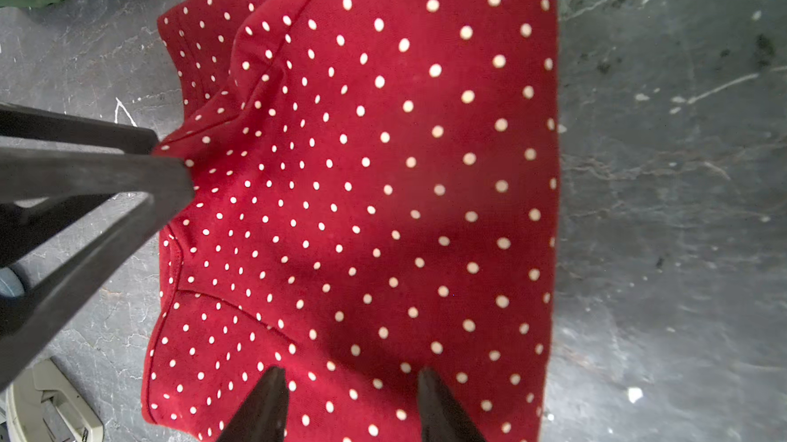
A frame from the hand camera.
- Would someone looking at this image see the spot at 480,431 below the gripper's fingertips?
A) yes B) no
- A
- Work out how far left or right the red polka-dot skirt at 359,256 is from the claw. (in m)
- right: 0.001 m
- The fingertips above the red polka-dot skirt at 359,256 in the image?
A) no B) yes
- A
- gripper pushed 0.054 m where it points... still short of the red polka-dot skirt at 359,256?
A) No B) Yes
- A
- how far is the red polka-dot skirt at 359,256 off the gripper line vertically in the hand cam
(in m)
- up: 0.020 m
